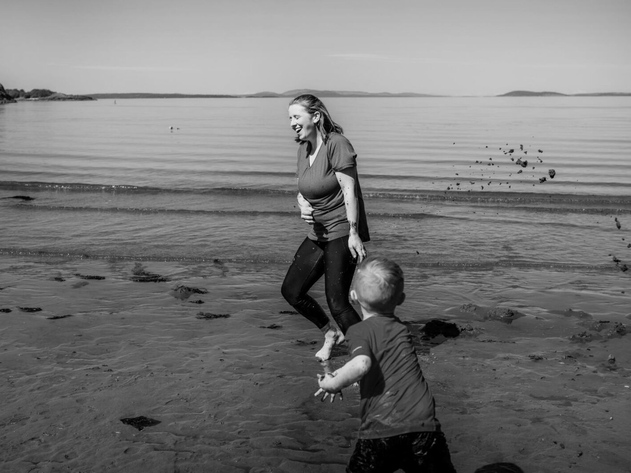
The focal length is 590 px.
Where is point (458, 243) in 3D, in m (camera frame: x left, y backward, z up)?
(-2.52, -10.34, -0.12)

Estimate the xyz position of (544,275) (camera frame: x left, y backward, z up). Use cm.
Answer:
(-321, -824, -55)

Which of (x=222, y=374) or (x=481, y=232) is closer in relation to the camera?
(x=222, y=374)

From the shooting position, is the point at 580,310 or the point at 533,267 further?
the point at 533,267

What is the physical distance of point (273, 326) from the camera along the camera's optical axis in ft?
20.2

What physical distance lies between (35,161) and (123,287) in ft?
60.9

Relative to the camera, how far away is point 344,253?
454 centimetres

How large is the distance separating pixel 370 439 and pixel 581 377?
9.63 ft

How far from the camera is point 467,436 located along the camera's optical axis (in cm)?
396

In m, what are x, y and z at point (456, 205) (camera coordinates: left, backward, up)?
(-3.51, -14.67, 0.77)

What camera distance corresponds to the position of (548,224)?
12.0 metres

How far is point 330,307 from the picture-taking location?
463 centimetres

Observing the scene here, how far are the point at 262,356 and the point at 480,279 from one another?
3945 mm

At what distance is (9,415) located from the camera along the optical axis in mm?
4102

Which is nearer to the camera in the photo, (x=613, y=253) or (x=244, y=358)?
(x=244, y=358)

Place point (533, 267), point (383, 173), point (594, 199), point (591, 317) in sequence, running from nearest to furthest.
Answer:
point (591, 317) < point (533, 267) < point (594, 199) < point (383, 173)

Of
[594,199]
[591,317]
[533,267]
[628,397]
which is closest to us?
[628,397]

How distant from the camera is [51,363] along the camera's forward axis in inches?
197

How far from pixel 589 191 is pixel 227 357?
1405cm

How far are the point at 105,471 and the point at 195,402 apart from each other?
98cm

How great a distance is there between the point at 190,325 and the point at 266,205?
880 centimetres

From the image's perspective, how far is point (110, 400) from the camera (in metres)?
4.36

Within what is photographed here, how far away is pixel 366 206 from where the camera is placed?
1411cm
